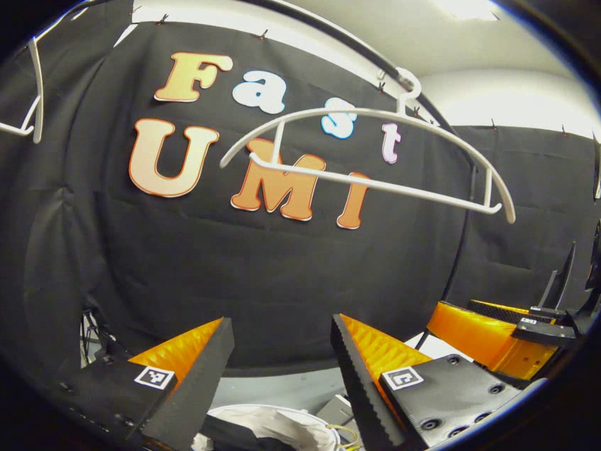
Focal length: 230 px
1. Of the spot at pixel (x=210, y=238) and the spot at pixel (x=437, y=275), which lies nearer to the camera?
the spot at pixel (x=210, y=238)
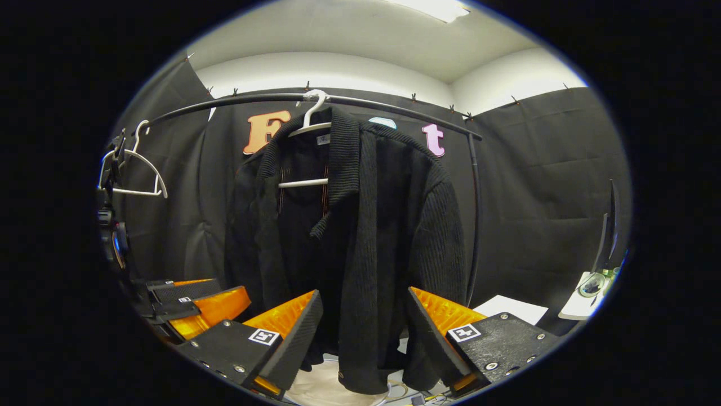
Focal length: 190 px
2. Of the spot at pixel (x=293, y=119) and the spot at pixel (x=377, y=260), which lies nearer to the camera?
the spot at pixel (x=377, y=260)
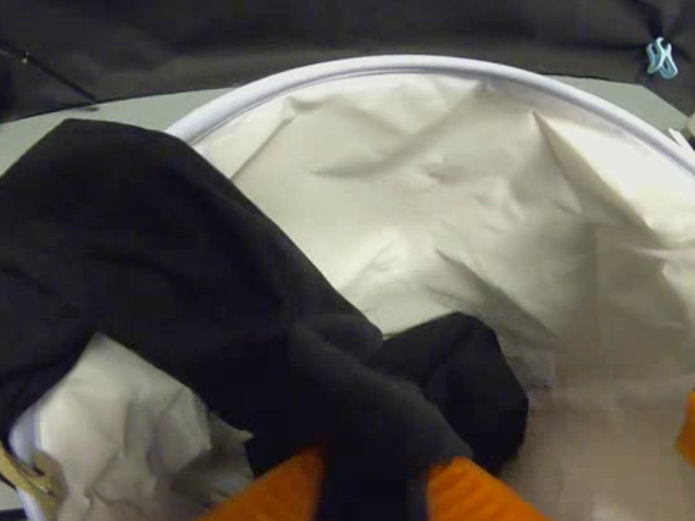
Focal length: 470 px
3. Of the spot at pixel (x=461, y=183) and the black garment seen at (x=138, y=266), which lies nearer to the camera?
the black garment seen at (x=138, y=266)
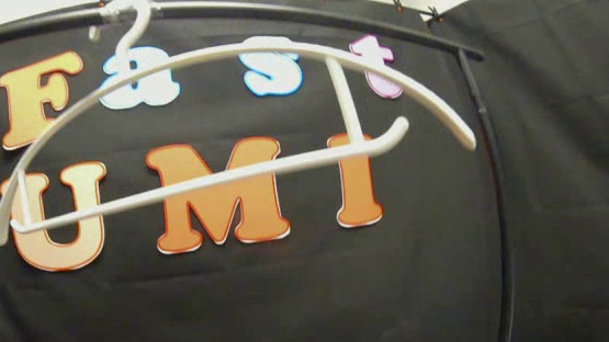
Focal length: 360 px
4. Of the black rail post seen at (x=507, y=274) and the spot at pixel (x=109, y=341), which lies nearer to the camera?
the black rail post seen at (x=507, y=274)
